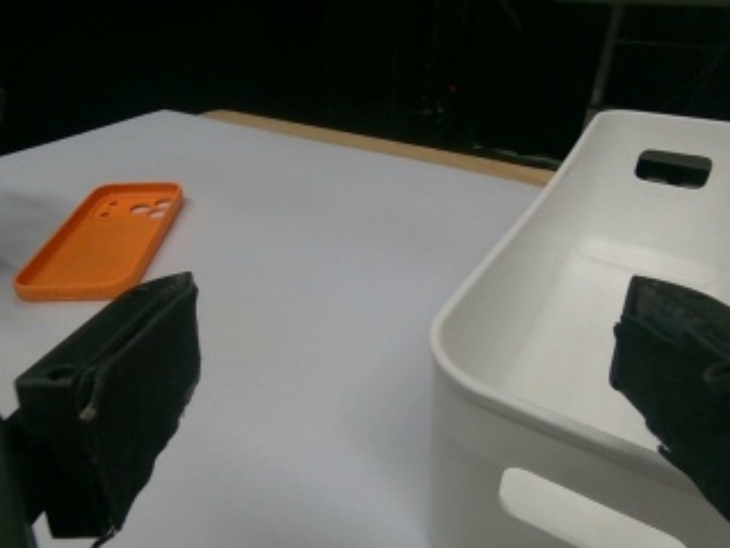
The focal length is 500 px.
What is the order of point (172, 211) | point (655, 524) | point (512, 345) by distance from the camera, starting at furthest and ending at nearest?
point (172, 211), point (512, 345), point (655, 524)

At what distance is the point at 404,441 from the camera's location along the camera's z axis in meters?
0.218

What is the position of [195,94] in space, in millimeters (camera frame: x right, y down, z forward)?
(-498, -524, 1433)

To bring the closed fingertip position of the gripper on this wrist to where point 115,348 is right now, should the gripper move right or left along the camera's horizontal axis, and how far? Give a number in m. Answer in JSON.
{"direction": "left", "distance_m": 0.042}

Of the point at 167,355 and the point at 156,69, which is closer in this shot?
the point at 167,355

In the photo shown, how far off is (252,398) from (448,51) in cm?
192.8

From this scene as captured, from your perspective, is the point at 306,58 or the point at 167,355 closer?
the point at 167,355

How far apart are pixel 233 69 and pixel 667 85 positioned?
141.9 cm

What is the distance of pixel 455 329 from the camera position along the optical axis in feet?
0.479

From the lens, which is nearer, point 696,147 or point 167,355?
point 167,355

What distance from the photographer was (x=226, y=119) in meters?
0.692

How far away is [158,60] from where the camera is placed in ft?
4.198

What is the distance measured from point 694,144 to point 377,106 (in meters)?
1.352

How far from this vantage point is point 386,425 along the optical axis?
225mm

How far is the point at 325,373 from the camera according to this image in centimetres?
25.4

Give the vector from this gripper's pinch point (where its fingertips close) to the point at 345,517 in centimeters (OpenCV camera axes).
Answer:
(-1.4, 8.5, 7.6)

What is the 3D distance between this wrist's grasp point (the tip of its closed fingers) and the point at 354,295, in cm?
19.8

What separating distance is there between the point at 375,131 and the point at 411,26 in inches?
12.87

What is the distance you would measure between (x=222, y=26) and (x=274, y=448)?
1.538m

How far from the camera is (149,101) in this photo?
128.1cm

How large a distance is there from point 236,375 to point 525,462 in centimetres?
17.3

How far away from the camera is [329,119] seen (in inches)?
63.42

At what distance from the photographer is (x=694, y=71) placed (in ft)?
5.276

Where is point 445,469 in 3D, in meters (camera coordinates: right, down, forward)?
(0.022, 0.054, 0.137)

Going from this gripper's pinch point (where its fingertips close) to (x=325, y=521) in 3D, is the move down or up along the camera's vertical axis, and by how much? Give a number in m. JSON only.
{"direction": "down", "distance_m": 0.086}

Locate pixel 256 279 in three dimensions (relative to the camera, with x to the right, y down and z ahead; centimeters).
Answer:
(-7.1, 0.4, 32.4)

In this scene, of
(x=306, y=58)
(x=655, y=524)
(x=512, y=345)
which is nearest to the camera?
(x=655, y=524)
